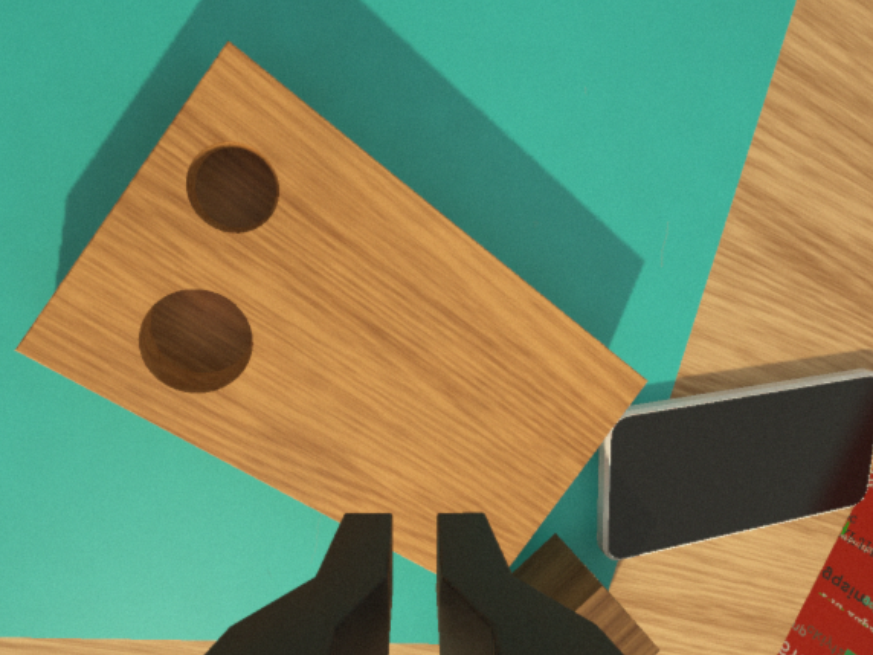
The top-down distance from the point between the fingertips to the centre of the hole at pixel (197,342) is 5 cm.
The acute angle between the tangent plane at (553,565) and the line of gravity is 0 deg.
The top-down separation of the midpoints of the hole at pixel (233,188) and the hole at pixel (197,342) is 5 cm.
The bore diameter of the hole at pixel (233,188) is 3 cm.
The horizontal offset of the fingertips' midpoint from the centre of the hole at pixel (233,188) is 7 cm.
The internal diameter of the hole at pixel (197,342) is 3 cm.
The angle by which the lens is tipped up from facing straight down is 20 deg.
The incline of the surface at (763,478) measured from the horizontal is 0 deg.
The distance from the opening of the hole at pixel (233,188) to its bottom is 3 cm.
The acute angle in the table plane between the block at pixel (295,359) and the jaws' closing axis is 37 deg.
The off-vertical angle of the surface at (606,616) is 90 deg.
